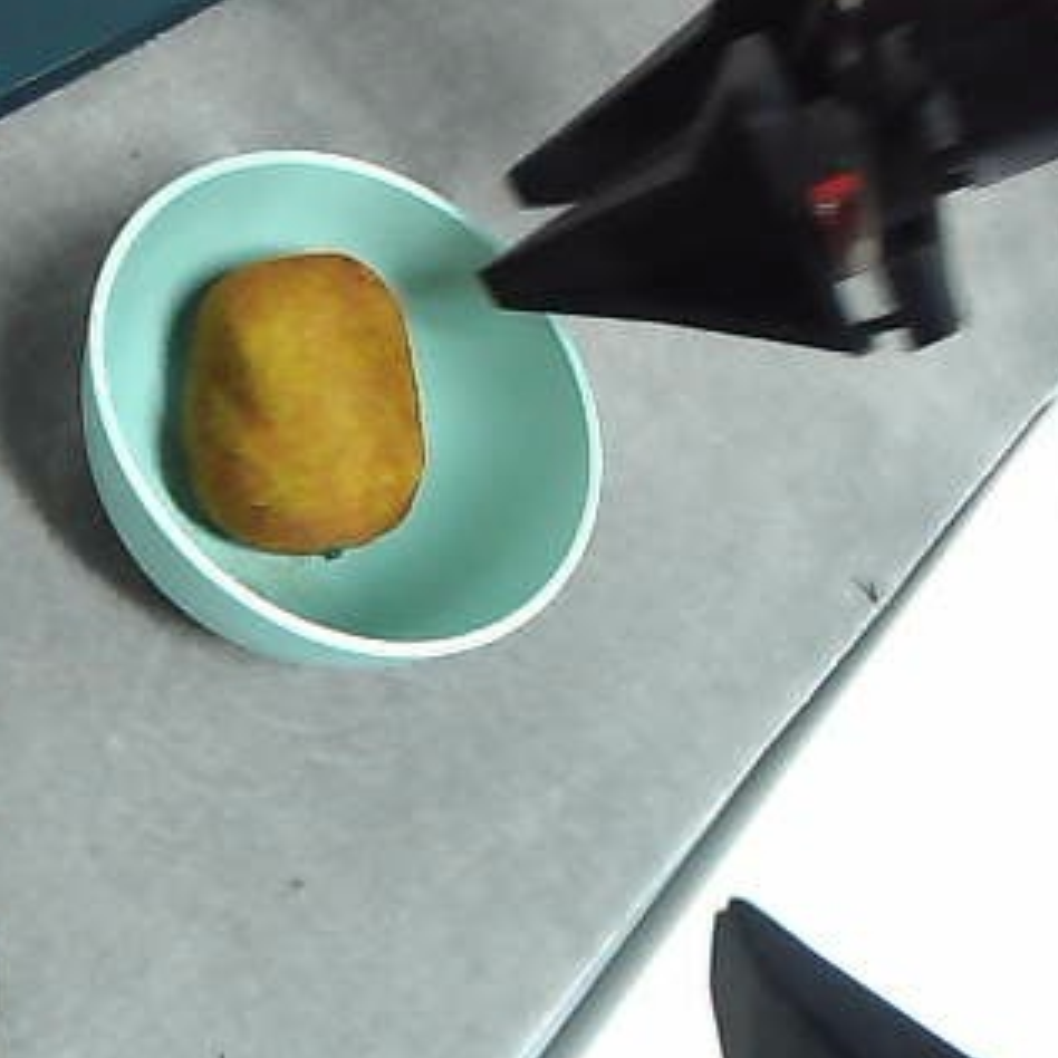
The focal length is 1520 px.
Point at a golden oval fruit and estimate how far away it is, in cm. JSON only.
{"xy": [303, 403], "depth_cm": 32.8}
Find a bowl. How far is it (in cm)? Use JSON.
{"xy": [513, 530], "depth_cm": 35.5}
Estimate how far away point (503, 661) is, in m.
0.38
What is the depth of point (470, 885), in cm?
35.6
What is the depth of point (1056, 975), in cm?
42.1
